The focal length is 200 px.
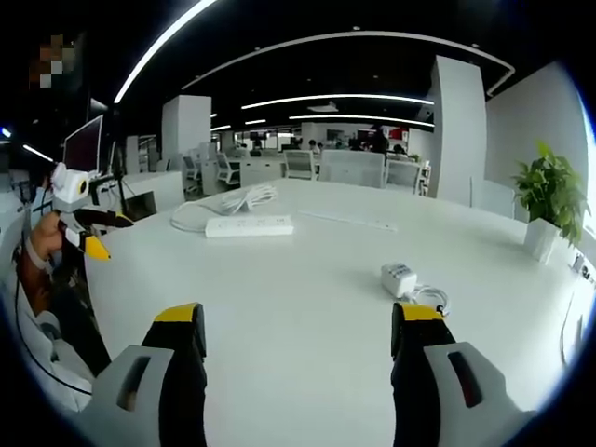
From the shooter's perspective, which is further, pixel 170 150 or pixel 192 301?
pixel 170 150

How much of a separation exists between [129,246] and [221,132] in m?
5.629

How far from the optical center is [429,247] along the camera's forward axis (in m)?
0.381

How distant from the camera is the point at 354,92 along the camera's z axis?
12.732 ft

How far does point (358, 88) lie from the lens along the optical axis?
3662mm

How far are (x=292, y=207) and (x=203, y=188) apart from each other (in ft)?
12.655

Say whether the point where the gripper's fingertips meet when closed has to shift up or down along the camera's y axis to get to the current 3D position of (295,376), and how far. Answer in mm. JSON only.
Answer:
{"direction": "down", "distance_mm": 92}

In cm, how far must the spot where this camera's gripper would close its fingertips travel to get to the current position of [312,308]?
12.4

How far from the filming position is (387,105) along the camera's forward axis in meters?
4.163

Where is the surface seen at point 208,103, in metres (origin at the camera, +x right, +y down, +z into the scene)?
(-2.394, -3.152, 4.158)

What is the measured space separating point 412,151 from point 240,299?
5.442m

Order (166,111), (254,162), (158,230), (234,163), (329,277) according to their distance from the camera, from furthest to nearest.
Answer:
(166,111) > (234,163) > (254,162) > (158,230) > (329,277)

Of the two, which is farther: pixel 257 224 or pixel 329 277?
pixel 257 224

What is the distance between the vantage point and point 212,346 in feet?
0.559

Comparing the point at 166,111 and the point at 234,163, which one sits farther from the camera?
the point at 166,111

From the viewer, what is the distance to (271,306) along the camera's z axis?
9.43 inches

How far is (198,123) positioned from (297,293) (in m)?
5.289

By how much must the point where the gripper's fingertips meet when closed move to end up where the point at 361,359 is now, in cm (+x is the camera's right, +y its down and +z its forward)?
(5.5, 8.7, 3.3)

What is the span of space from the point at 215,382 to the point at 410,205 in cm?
80.9

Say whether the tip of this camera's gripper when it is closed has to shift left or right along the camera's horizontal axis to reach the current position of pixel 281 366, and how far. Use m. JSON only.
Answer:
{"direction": "left", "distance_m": 0.028}

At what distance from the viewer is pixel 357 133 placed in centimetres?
463.5

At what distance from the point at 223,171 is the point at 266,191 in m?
3.218

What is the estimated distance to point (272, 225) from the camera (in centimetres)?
43.5

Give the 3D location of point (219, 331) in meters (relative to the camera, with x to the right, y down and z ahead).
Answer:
(-0.093, 0.128, 0.194)

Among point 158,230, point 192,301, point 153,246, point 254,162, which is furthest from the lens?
point 254,162

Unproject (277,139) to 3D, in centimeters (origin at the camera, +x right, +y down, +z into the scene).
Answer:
(-54.4, -223.4, 496.1)

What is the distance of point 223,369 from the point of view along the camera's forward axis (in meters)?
0.146
